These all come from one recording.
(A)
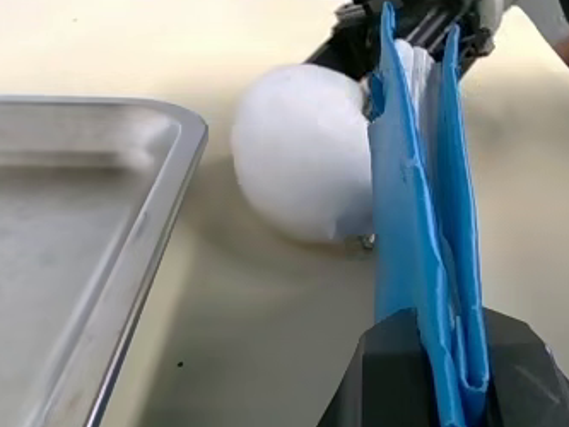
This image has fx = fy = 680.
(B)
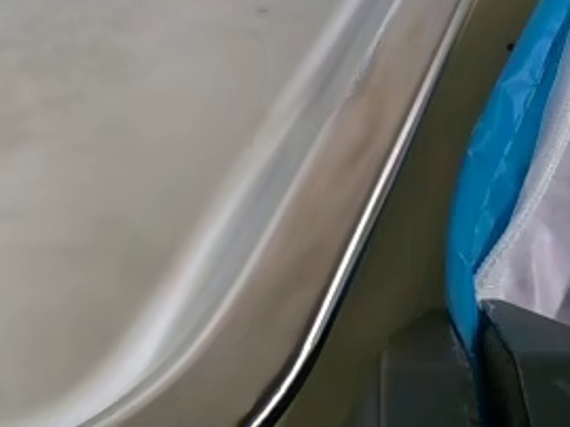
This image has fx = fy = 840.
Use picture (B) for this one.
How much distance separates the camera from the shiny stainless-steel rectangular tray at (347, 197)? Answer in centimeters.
Approximately 10.5 centimeters.
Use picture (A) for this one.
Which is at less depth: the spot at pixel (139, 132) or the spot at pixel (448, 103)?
The spot at pixel (448, 103).
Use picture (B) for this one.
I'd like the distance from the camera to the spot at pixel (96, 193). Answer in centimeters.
Approximately 13.9 centimeters.
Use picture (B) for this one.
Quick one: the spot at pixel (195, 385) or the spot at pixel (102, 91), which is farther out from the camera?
The spot at pixel (102, 91).
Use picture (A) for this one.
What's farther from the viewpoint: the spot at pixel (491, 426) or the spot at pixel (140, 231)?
The spot at pixel (140, 231).
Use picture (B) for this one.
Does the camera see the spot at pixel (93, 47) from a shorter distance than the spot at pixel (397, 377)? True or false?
False.
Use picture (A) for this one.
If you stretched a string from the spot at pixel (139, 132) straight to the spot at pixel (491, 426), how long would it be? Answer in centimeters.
Approximately 26.7 centimeters.
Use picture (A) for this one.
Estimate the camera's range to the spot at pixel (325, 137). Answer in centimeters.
Approximately 23.3 centimeters.
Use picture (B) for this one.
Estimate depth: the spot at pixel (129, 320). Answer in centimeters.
Approximately 11.8 centimeters.
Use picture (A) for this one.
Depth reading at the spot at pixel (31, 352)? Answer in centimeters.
Approximately 19.8 centimeters.
